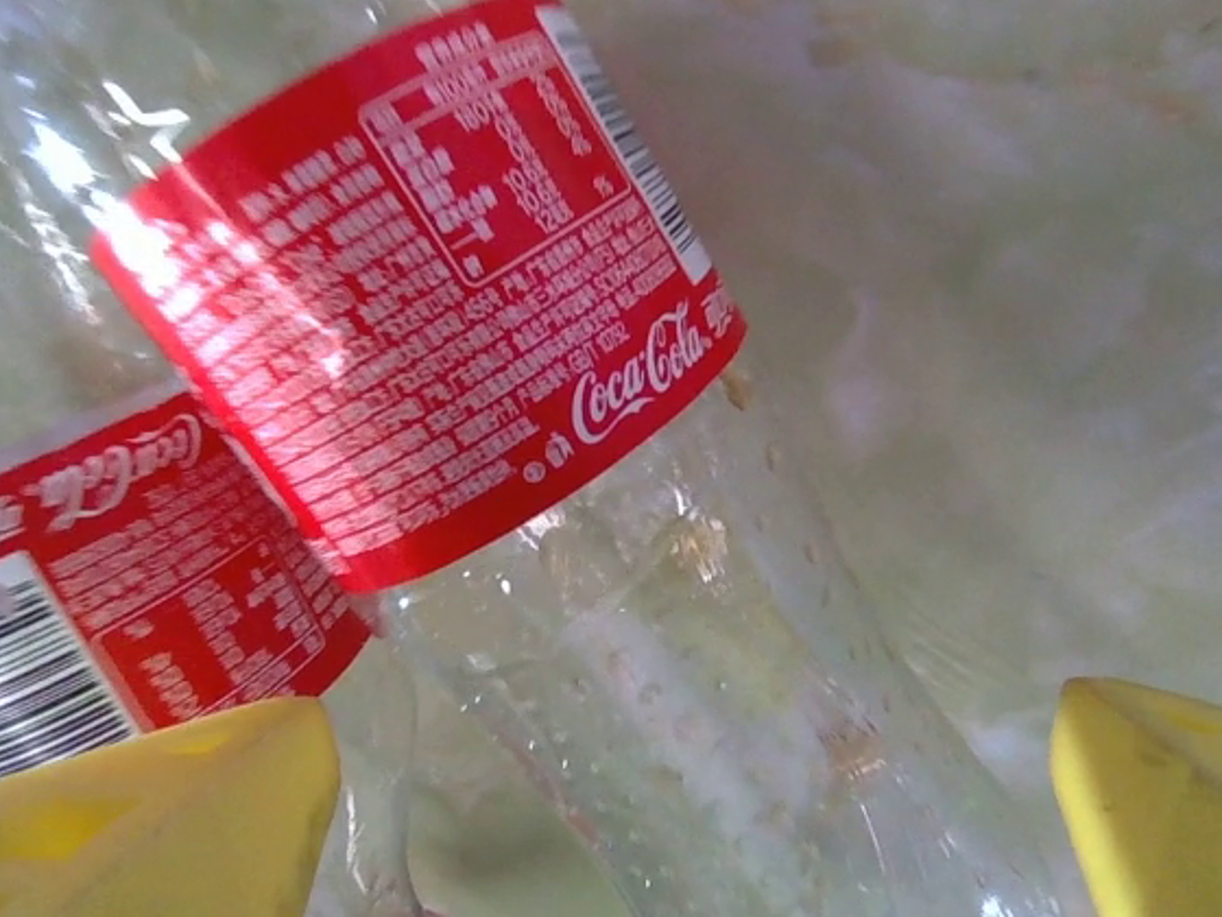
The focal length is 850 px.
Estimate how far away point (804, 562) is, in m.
0.154
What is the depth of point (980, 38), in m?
0.125
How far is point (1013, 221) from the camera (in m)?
0.133
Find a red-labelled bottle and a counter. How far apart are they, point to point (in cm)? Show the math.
Red-labelled bottle: at (430, 304), depth ≈ 8.0 cm
Counter: at (1063, 260), depth ≈ 13.5 cm
Difference in the image plane ≈ 8.6 cm
Depth difference = 13.5 - 8.0 = 5.5 cm
Distance = sqrt(difference in the image plane^2 + depth difference^2) = sqrt(8.6^2 + 5.5^2) = 10.2 cm
